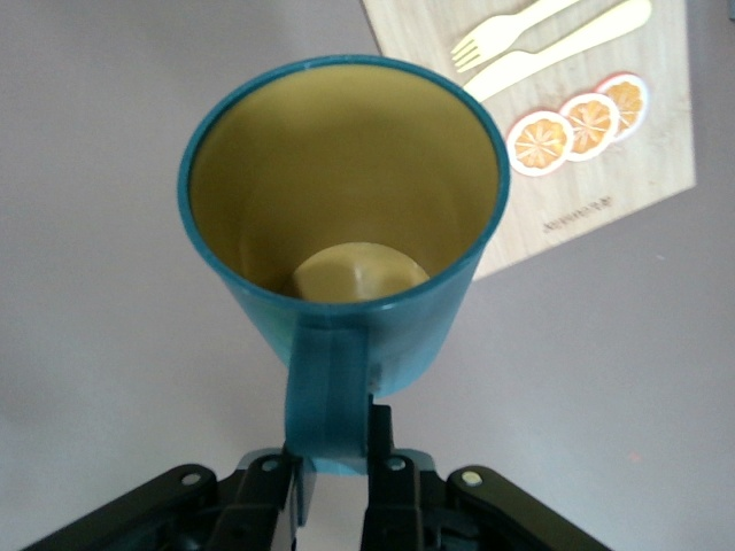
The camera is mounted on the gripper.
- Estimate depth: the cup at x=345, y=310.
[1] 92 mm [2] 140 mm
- [1]
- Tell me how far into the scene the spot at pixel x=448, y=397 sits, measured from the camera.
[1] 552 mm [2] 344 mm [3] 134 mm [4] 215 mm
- [1]
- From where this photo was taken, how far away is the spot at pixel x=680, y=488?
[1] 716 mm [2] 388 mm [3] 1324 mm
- [1]
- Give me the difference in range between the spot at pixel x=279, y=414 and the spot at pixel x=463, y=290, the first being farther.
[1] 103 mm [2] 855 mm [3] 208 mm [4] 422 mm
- [4]
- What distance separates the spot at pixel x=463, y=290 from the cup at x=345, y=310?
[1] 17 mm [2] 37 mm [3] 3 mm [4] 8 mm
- [2]
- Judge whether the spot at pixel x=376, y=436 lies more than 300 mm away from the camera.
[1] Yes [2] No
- [2]
